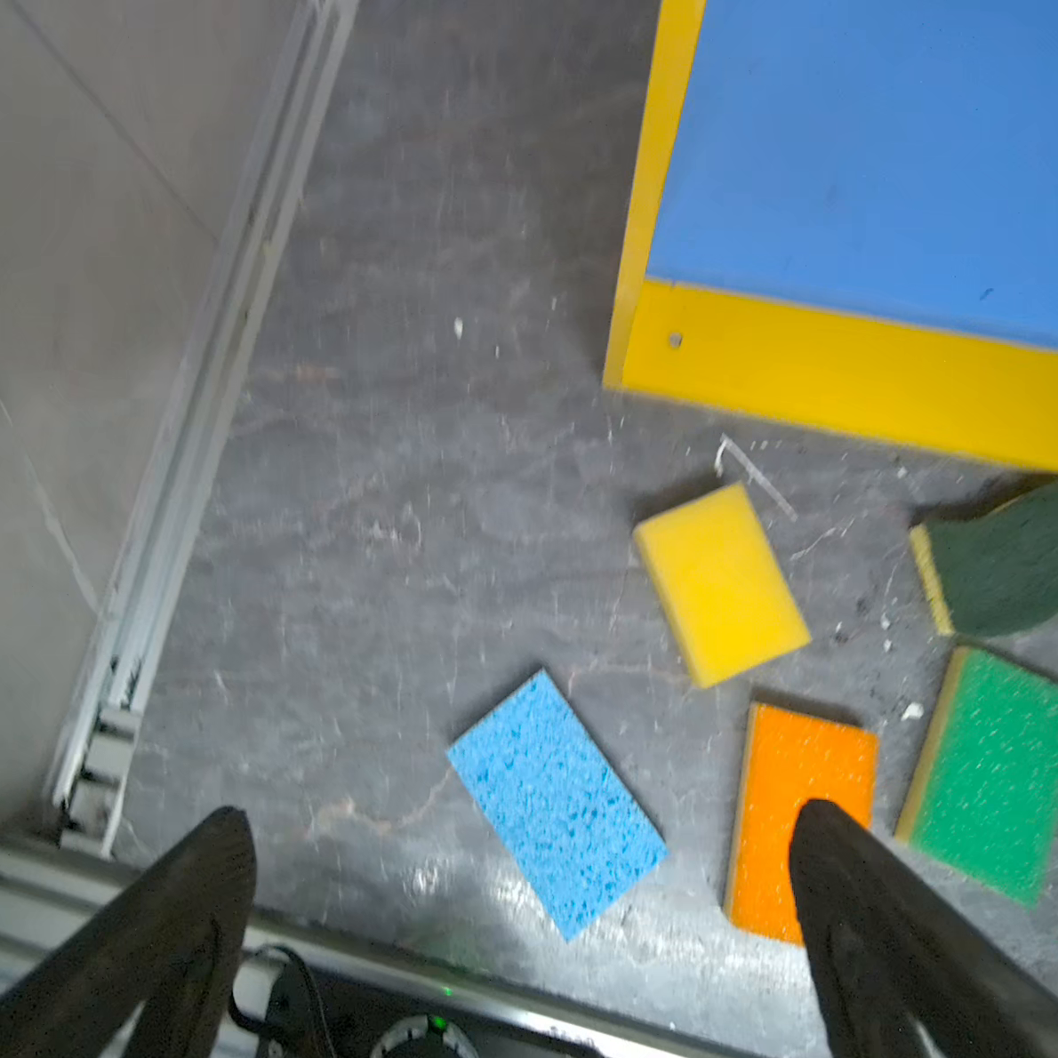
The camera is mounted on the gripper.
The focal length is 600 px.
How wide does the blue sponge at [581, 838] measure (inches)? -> For the blue sponge at [581, 838], the width is 2.9 inches.
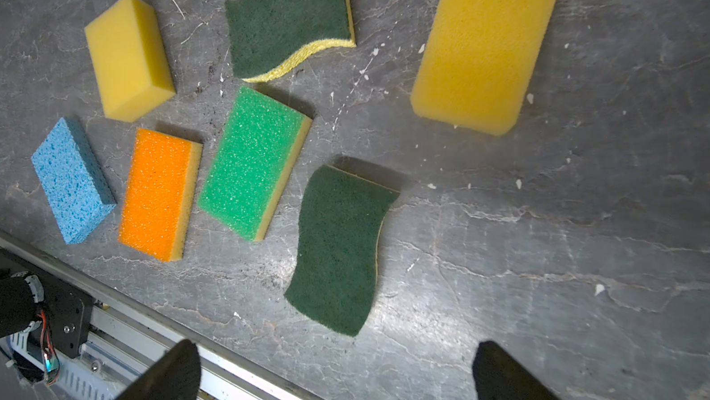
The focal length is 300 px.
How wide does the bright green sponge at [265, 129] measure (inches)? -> For the bright green sponge at [265, 129], the width is 2.7 inches.
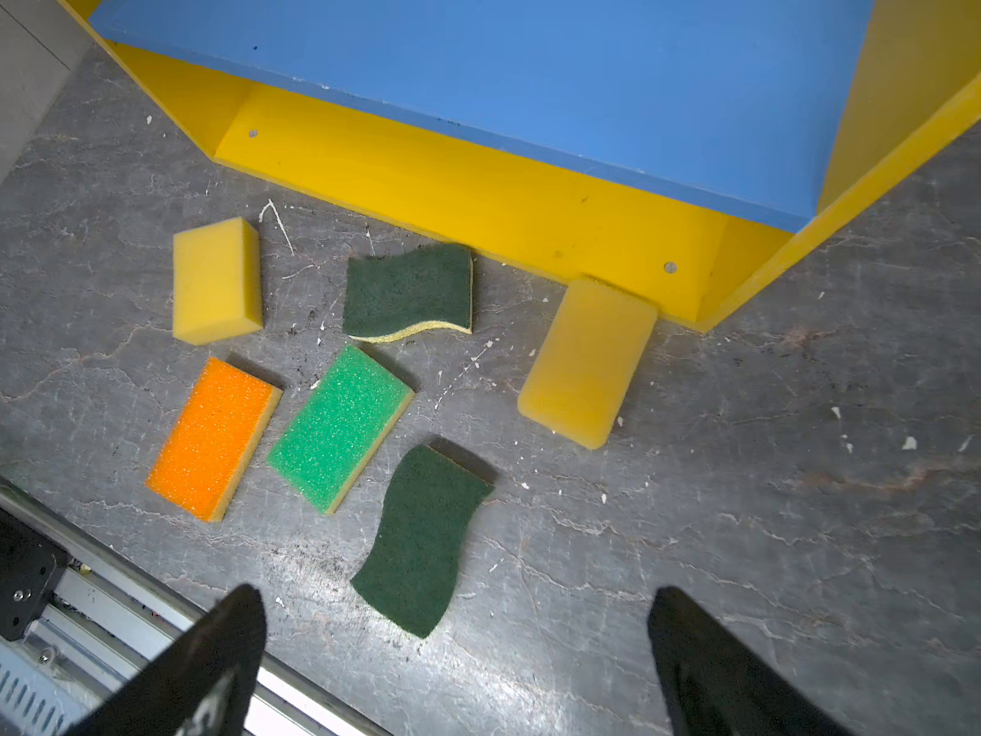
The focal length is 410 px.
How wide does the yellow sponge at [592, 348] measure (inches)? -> For the yellow sponge at [592, 348], the width is 2.7 inches.
